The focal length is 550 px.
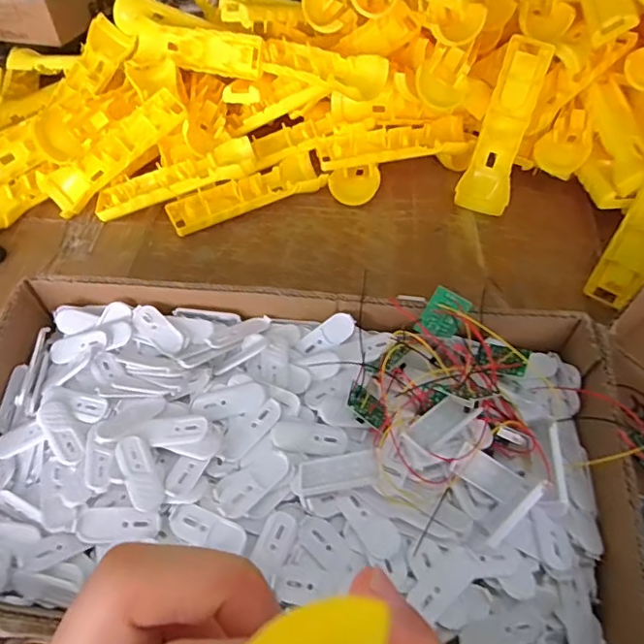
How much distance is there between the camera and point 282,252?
1.726 ft

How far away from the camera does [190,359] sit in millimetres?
389

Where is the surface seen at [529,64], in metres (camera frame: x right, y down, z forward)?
(0.199, -0.248, 0.528)

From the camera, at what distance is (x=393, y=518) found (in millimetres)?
318

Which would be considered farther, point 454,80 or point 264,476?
point 454,80

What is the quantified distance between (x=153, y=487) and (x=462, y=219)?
384 mm

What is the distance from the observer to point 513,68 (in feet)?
1.741

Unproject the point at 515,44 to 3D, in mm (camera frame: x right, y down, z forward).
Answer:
(186, -267, 526)

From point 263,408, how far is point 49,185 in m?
0.369

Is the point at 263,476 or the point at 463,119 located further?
the point at 463,119

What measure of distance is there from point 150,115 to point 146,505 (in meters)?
0.406

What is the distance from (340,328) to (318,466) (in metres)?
0.107

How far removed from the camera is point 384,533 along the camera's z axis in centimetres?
31.5

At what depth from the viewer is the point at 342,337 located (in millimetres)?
395

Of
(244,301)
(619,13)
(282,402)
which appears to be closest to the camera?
(282,402)

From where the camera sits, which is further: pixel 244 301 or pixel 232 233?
pixel 232 233

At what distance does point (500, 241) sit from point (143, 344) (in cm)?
35.1

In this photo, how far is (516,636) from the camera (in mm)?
309

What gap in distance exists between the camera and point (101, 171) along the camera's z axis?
56.7 cm

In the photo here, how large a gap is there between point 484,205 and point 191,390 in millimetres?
342

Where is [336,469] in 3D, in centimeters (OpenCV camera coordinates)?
(0.8, 8.7, 32.4)

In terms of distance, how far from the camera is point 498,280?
51.3 cm

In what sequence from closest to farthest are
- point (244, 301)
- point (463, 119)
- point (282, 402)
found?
point (282, 402) < point (244, 301) < point (463, 119)
